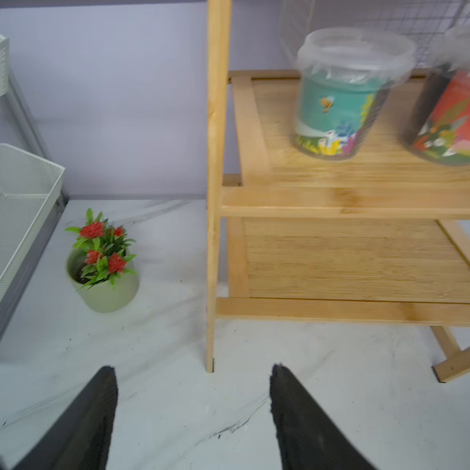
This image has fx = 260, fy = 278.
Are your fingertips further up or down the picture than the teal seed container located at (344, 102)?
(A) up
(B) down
B
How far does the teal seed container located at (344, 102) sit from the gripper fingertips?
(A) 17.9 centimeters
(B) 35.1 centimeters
A
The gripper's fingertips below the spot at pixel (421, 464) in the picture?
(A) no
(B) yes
A
